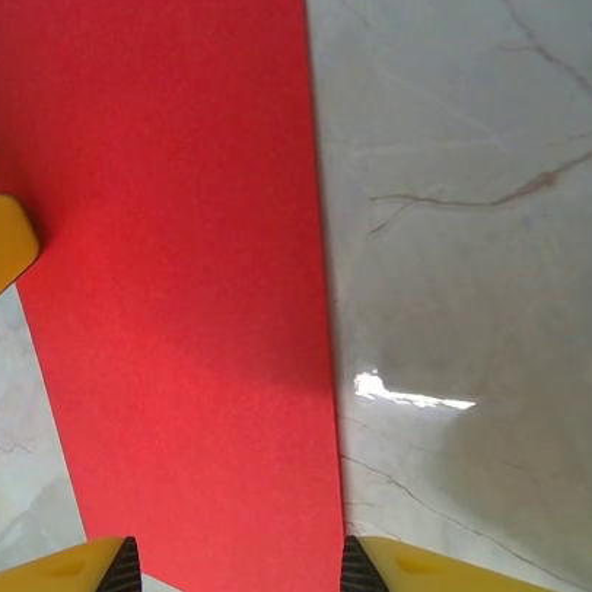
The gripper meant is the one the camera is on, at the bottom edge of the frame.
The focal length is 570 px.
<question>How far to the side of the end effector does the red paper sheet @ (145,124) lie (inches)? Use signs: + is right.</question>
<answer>-0.7</answer>
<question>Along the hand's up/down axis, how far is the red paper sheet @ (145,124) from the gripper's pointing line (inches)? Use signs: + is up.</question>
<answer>2.5</answer>
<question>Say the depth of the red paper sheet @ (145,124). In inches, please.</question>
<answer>4.4</answer>
